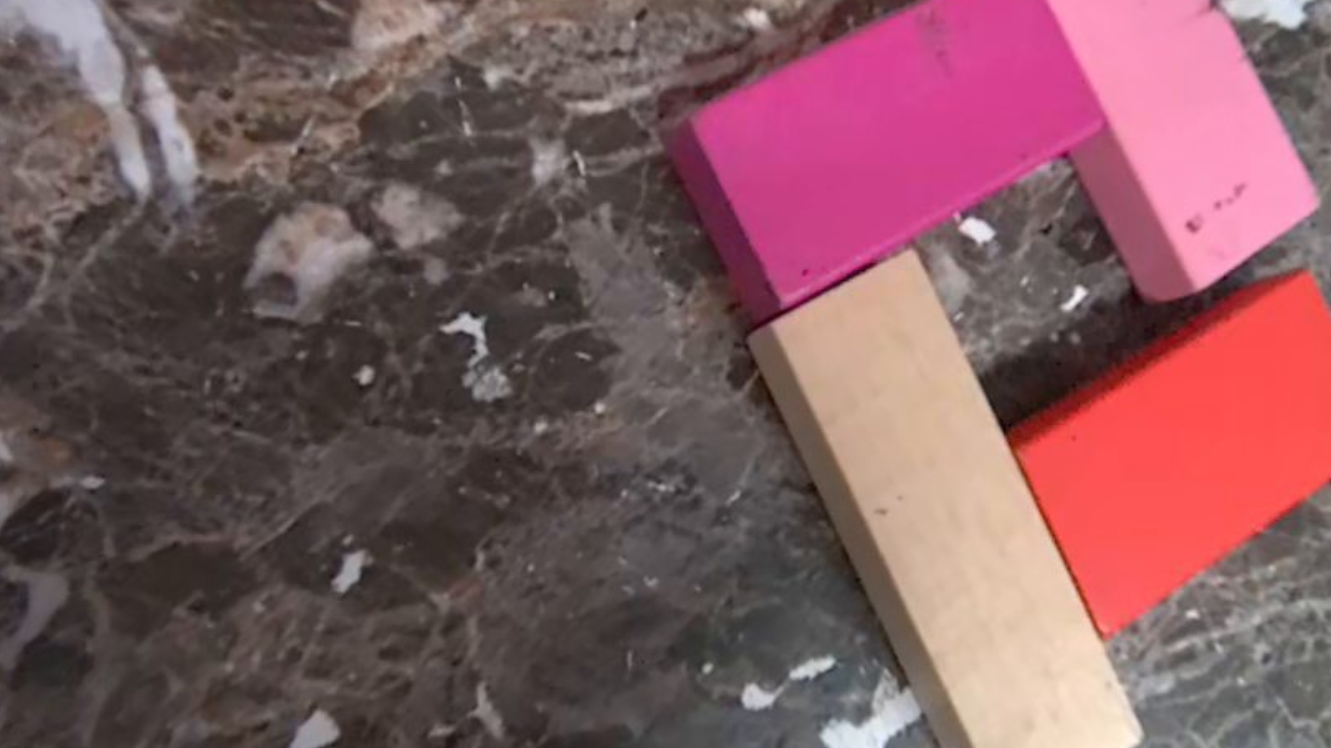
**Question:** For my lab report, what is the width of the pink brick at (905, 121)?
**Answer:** 28mm

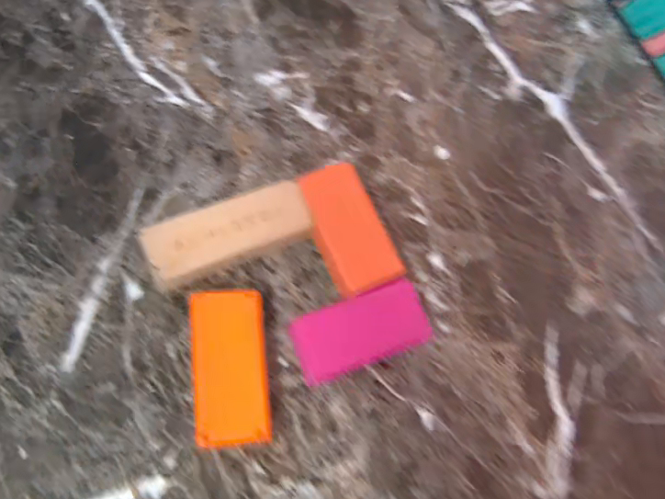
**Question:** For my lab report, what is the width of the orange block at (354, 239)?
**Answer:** 32mm

